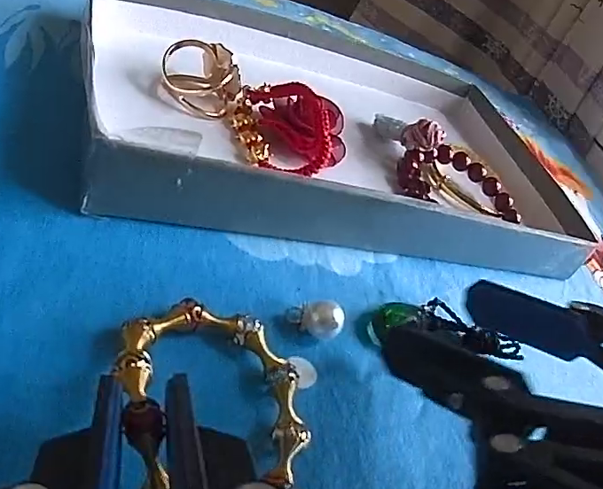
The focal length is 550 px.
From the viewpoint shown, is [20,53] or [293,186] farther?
[20,53]

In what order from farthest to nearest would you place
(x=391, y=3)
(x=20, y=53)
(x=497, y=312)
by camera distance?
(x=391, y=3)
(x=20, y=53)
(x=497, y=312)

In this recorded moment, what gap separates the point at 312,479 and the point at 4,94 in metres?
0.20

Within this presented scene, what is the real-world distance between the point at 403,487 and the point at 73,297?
12.4 cm

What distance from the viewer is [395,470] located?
0.555 feet

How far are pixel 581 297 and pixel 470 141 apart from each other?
0.14 meters

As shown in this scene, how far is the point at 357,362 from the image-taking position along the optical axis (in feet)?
0.64

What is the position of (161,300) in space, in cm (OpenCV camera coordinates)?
(-4.5, 1.8, 17.3)

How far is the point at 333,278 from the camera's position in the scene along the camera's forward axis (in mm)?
219

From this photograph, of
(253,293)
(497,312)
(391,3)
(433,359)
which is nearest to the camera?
(433,359)

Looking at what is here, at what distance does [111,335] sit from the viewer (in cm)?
15.5

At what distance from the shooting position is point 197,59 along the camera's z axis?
299mm

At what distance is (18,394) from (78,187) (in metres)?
0.09

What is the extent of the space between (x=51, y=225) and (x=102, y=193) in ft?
0.07

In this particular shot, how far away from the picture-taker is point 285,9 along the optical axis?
17.04 inches

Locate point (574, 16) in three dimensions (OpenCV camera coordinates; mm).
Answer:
(364, -277, 589)

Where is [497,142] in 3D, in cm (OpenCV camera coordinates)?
(15.0, -7.5, 38.9)

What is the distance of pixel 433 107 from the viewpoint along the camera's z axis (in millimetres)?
412

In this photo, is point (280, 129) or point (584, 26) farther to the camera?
point (584, 26)

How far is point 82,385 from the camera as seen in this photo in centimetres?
13.9

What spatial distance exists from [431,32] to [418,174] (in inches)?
20.54

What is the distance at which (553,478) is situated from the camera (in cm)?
10.9
